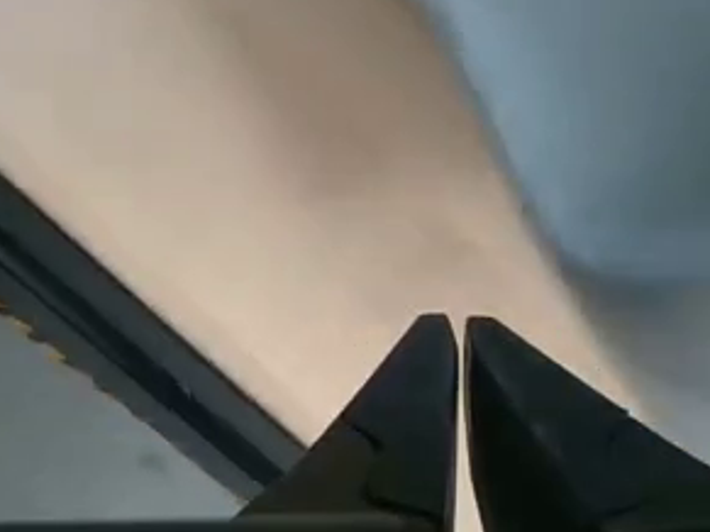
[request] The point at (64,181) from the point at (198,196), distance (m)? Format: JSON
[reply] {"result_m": 0.023}
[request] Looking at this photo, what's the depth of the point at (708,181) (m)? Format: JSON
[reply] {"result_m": 0.133}
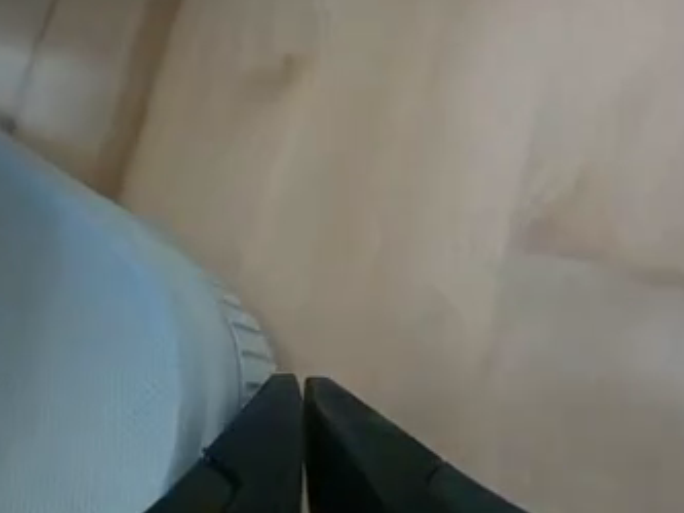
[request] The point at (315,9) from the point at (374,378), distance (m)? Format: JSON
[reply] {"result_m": 0.083}
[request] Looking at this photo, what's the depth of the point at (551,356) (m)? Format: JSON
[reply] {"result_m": 0.116}
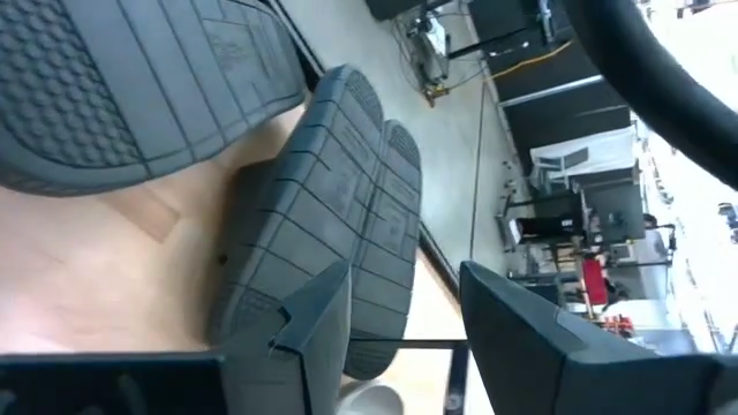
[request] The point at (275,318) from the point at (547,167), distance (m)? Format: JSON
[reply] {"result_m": 5.478}
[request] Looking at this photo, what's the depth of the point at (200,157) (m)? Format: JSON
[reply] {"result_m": 0.170}
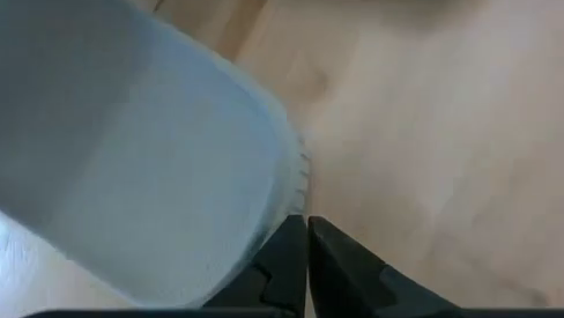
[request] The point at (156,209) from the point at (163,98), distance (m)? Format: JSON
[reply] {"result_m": 0.042}
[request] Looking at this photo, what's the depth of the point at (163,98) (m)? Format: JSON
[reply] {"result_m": 0.142}
